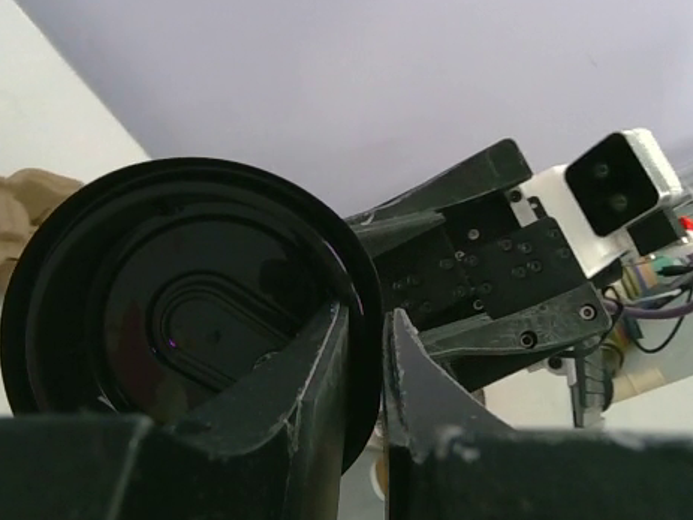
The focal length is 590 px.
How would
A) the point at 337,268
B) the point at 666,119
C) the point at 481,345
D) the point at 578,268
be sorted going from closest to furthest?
the point at 337,268, the point at 481,345, the point at 578,268, the point at 666,119

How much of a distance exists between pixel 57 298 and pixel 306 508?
0.099m

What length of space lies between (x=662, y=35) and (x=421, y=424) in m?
0.804

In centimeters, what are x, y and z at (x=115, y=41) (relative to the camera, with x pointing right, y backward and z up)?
(-28.7, -74.6, 27.3)

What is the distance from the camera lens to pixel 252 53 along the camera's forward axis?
2.447 feet

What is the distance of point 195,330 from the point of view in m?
0.156

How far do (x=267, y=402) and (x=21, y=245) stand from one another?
1.453ft

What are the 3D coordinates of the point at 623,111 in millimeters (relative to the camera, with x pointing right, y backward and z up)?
(375, -768, 201)

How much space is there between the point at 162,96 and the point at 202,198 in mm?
696

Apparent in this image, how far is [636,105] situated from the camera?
762 millimetres

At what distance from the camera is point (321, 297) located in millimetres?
150

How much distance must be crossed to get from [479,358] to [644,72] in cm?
64.1

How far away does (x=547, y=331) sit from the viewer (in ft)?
0.845

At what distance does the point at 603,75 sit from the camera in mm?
742

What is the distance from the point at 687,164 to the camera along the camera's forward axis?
2.634 ft

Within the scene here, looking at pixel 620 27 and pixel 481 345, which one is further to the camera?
pixel 620 27

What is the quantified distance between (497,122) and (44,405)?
727 mm

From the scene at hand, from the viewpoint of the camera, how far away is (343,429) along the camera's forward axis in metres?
0.141

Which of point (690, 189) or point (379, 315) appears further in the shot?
point (690, 189)

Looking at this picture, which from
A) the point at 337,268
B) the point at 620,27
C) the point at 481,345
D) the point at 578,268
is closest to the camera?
the point at 337,268

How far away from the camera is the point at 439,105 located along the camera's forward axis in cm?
77.5

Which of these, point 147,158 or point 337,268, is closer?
point 337,268

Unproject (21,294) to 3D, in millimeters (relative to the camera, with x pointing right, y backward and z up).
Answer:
(-79, -148, -8)
